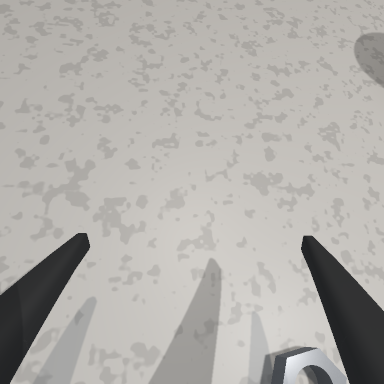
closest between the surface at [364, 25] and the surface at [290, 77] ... the surface at [290, 77]
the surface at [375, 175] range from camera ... 218 mm
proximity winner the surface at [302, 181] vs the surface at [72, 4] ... the surface at [302, 181]
